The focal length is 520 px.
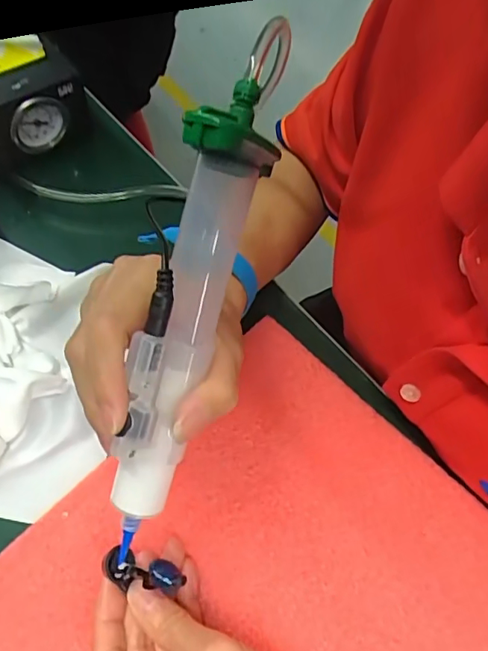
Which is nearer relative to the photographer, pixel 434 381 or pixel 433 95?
pixel 433 95

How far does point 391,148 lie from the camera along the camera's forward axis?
0.888 ft

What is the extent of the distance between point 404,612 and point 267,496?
9.3cm

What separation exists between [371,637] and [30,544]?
186 mm

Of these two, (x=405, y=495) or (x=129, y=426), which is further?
(x=405, y=495)

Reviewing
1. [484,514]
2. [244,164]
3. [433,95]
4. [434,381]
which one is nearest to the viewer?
[244,164]

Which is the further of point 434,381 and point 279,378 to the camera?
point 279,378

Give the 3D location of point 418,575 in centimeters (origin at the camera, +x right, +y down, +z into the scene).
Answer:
(9.5, 13.7, 28.2)

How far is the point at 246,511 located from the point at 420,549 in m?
0.10

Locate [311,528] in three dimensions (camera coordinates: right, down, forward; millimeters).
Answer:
(38, 114, 289)

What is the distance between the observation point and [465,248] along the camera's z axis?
8.48 inches

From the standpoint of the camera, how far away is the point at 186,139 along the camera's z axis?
18.6 cm

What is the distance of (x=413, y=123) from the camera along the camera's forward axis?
0.834 feet

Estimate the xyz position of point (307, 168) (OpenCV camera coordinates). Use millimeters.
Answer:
(47, -117, 383)

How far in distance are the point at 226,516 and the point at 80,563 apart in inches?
3.17

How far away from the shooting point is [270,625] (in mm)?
267

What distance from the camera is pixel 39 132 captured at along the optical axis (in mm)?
392

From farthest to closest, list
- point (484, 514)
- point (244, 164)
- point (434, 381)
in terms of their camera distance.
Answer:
point (484, 514), point (434, 381), point (244, 164)

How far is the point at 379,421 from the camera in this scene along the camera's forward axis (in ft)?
1.06

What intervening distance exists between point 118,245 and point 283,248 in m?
0.14

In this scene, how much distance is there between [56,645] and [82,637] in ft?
0.04

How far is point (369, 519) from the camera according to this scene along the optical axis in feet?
0.96

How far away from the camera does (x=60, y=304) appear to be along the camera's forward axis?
0.34 metres
